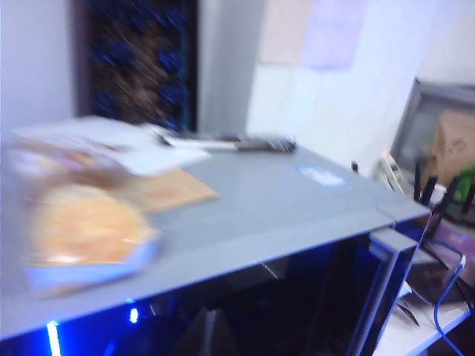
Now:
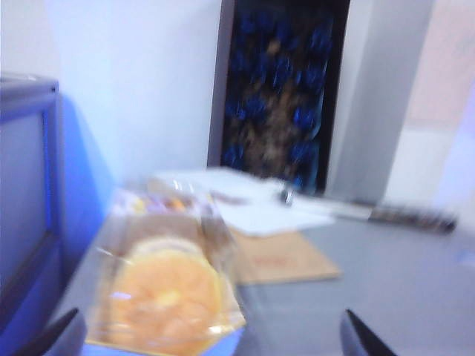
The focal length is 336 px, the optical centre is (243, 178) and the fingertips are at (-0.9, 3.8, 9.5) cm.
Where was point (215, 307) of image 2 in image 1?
[130, 230]
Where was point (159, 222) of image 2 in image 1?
[66, 174]
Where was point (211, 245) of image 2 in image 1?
[114, 188]
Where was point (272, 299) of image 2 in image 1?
[169, 219]
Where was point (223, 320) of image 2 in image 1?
[139, 237]
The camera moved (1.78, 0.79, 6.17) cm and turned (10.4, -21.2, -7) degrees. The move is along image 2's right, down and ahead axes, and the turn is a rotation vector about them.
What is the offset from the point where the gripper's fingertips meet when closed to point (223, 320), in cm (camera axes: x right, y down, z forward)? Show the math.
Match in image 1: (139, 237)
Lens distortion: small
With the camera's turn undone = (139, 237) rotated by (-10.4, 21.2, 7) degrees = (255, 293)
Disparity in x = 255 - 223 = 32 px
Pixels from centre = 255 - 243 = 12 px
Depth = (focal length × move right - pixels from centre × move ahead) / disparity = (336 × 1.78 - 12 × 6.17) / 32 = (598.08 - 74.04) / 32 = 524.04 / 32 = 16.4 cm
Right of the camera = (x - centre x) × depth / focal length = (223 - 243) × 16.4 / 336 = -1.0 cm
Down from the camera = (y - centre y) × depth / focal length = (320 - 178) × 16.4 / 336 = 6.9 cm
From the fingertips = (right, down, depth) - fingertips = (-1.0, 6.9, 16.4) - (-0.9, 3.8, 9.5) = (-0.1, 3.1, 6.9) cm
Would the fingertips close on that exact spot? no
